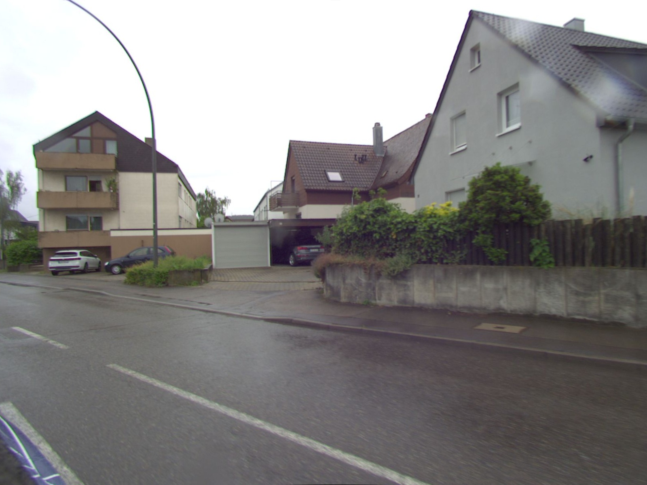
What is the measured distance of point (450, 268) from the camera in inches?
323

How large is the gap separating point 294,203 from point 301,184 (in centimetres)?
140

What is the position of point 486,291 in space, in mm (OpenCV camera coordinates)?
(3157, 926, 7707)

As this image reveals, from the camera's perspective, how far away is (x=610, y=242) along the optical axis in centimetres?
657

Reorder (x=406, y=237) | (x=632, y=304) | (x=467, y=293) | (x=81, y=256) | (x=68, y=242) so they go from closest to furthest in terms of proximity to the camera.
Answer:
(x=632, y=304) → (x=467, y=293) → (x=406, y=237) → (x=81, y=256) → (x=68, y=242)

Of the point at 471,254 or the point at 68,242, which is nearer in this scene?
the point at 471,254

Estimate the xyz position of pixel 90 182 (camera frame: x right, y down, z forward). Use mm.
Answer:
(-18728, -4733, 33245)

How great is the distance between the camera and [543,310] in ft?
23.1

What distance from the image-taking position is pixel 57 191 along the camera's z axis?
94.2 feet

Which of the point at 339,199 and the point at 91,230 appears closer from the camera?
the point at 339,199

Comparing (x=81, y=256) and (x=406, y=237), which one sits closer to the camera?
(x=406, y=237)

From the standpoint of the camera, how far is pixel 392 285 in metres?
9.08

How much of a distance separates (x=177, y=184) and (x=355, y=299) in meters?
25.4

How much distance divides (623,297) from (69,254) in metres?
27.3

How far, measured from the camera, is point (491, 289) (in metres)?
7.67

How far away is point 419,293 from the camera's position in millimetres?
8610

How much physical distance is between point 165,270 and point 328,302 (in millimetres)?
8331

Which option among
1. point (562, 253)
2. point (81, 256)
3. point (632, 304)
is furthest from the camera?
point (81, 256)

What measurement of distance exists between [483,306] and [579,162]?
4721 mm

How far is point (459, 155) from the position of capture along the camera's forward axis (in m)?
14.2

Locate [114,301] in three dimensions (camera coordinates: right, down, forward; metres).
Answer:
(-6.11, 1.67, 12.08)

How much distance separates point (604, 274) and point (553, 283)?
2.57ft

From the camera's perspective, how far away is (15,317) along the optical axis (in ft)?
30.9
